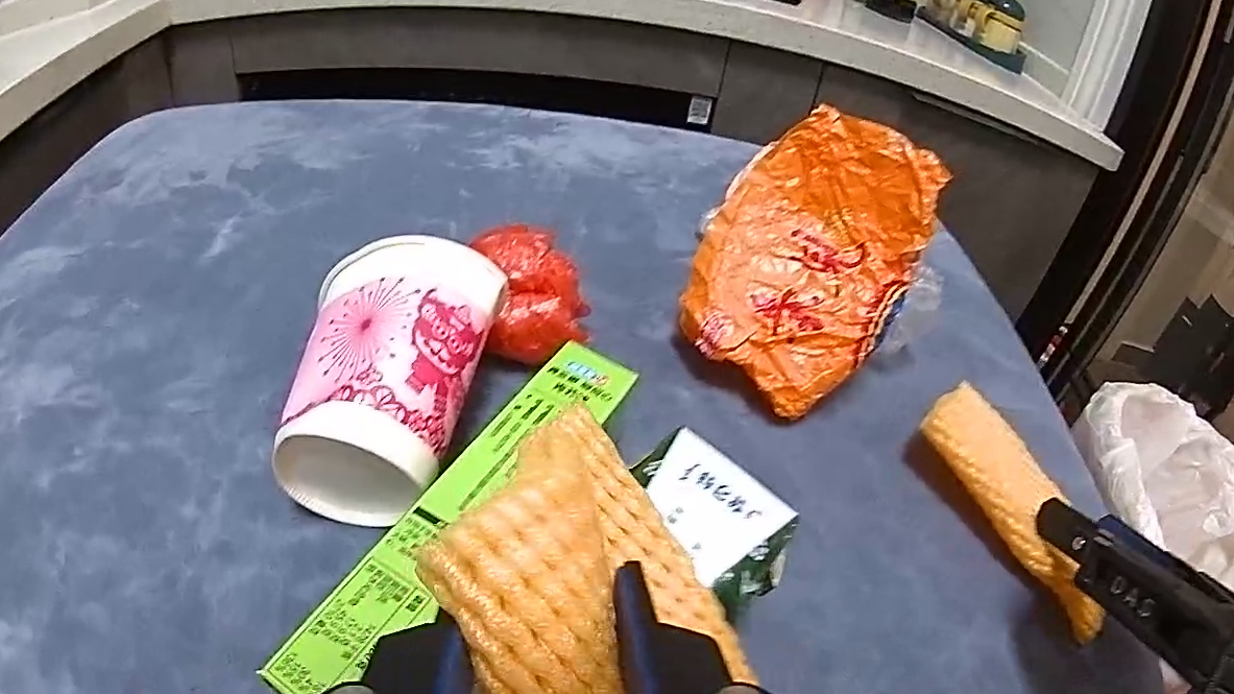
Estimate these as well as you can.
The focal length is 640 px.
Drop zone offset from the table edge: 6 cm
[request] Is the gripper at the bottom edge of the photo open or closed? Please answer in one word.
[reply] Closed
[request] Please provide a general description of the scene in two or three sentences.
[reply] Several pieces of packaging and an overturned paper cup lie on a table with a mottled blue-grey surface. Yellowish foam netting is held at the bottom of the view, and another piece is held by a black tool at the right. Dark cabinets with a pale countertop stand behind the table.
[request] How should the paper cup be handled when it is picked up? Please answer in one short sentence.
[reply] It should be gripped gently around its side so that its thin wall is not crushed.
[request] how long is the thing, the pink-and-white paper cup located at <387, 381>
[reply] 0.103 metres
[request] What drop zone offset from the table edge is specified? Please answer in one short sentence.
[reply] The specified drop zone offset is 6 cm.
